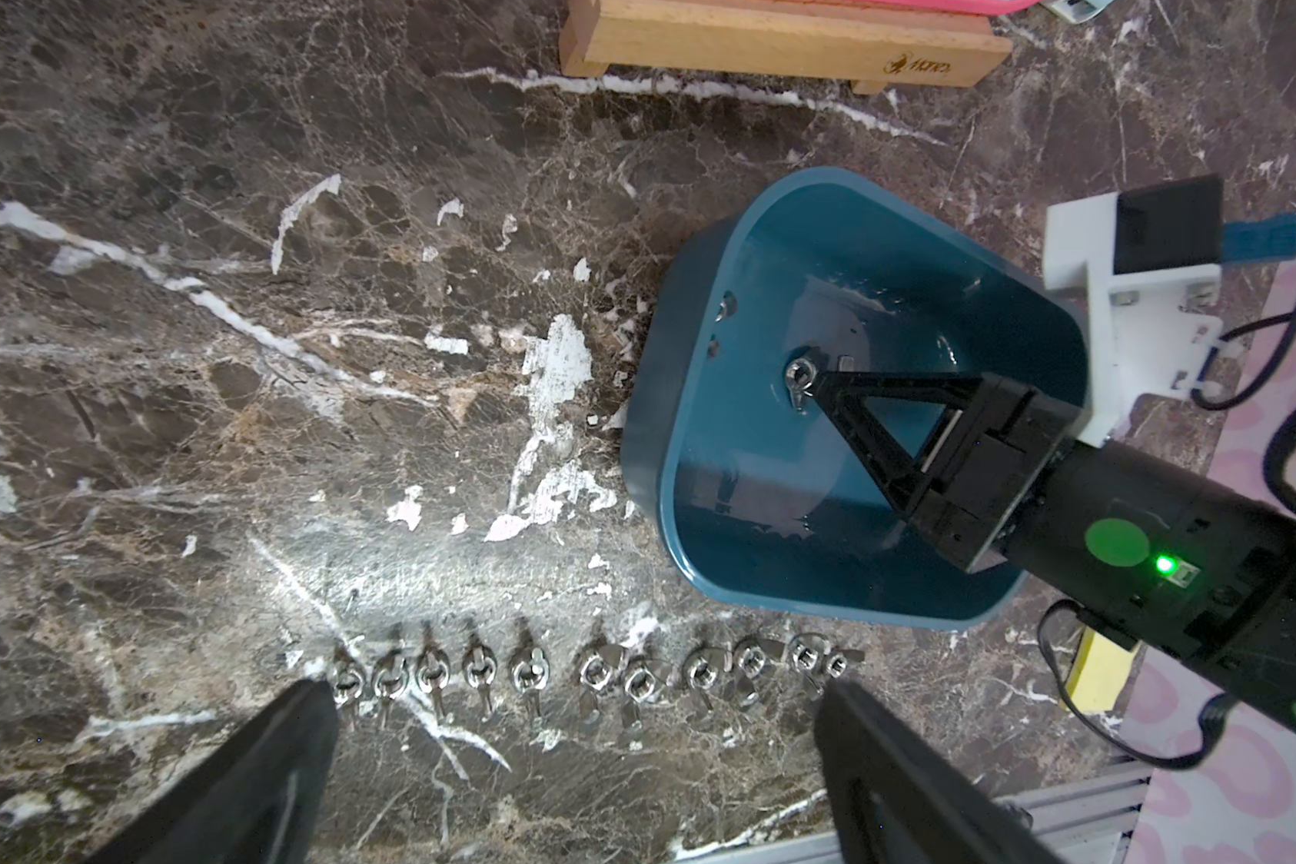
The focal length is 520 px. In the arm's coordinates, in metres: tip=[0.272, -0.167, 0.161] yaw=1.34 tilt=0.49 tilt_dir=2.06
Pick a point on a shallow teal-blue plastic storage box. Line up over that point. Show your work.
Shallow teal-blue plastic storage box: at (834, 268)
Going straight down, the gripper lands at: (449, 487)
Gap right in the picture ≈ 0.198 m
Gap up in the picture ≈ 0.095 m
Picture right, in the arm's axes = (cos(yaw), sin(yaw)) = (cos(1.34), sin(1.34)) = (0.229, 0.973)
Picture up, in the arm's axes = (-sin(yaw), cos(yaw)) = (-0.973, 0.229)
Move = gap right × picture right + gap up × picture up = 0.198 × (0.229, 0.973) + 0.095 × (-0.973, 0.229) = (-0.047, 0.214) m
Target = tip + move = (0.272, -0.167) + (-0.047, 0.214) = (0.225, 0.047) m
Distance to move = √((-0.047)² + 0.214²) = 0.219 m
Lined up before the move (within 0.02 m)? 0.219 ≥ 0.02, so no
